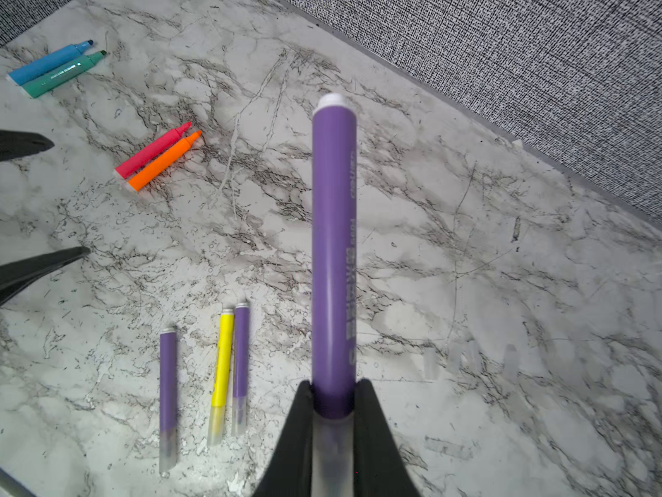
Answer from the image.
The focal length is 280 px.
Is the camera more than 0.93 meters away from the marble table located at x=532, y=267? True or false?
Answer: False.
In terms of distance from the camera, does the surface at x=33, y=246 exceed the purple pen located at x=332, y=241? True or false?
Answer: True.
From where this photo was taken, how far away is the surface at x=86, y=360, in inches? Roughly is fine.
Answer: Looks like 13 inches.
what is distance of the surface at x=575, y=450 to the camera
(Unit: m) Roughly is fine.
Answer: It's 0.35 meters away.
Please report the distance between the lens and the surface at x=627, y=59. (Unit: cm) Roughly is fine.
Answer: The depth is 36 centimeters.
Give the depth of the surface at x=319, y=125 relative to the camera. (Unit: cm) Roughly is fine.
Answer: I'd say 9 centimeters.
